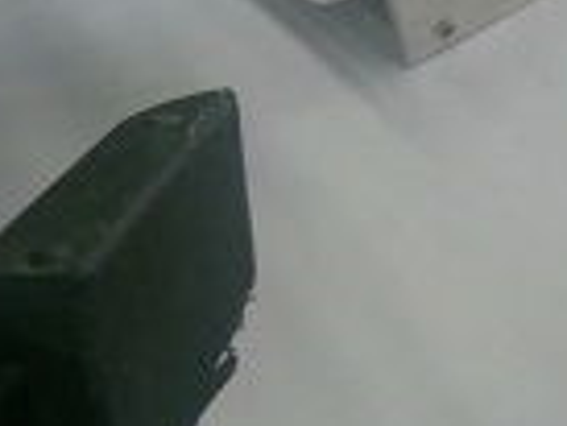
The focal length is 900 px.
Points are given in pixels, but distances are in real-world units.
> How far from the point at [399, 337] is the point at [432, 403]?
0.021 m
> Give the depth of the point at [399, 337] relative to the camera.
0.225 m
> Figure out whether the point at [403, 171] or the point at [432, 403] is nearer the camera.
the point at [432, 403]
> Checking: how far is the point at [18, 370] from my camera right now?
0.075 m
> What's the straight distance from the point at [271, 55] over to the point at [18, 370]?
0.256 m
